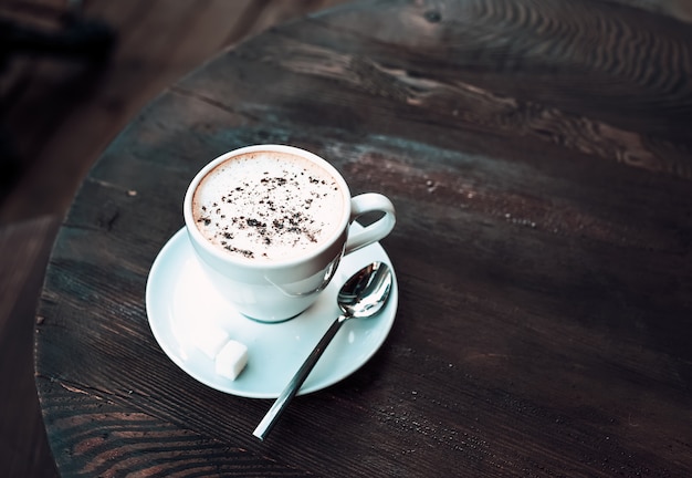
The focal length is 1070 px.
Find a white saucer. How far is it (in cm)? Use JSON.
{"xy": [261, 340], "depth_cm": 62.5}
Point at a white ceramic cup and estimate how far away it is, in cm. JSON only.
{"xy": [287, 273], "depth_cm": 57.7}
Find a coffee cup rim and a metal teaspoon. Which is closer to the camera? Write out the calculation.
Coffee cup rim: pixel (251, 261), depth ~ 57.4 cm
Metal teaspoon: pixel (352, 307), depth ~ 63.6 cm
Compare the depths: 57.4 < 63.6
Answer: coffee cup rim
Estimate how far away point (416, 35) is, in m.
0.833
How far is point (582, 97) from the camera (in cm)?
79.2
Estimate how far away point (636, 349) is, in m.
0.651
